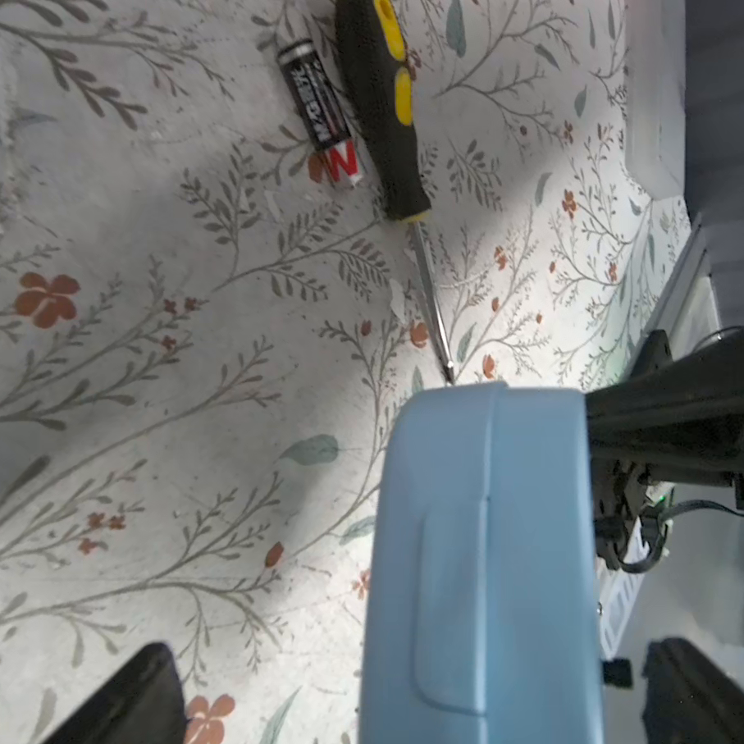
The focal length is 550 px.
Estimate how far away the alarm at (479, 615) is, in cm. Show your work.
True span ≈ 3.2 cm
Edge pixels: (366, 615), (594, 615)
Span in the image = 594 - 366 = 228 px
Depth = focal length · true span / span in the image = 550 · 3.2 / 228 = 7.7 cm
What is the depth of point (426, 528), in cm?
8.3
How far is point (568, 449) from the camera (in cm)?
8.8
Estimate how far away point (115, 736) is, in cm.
7.4
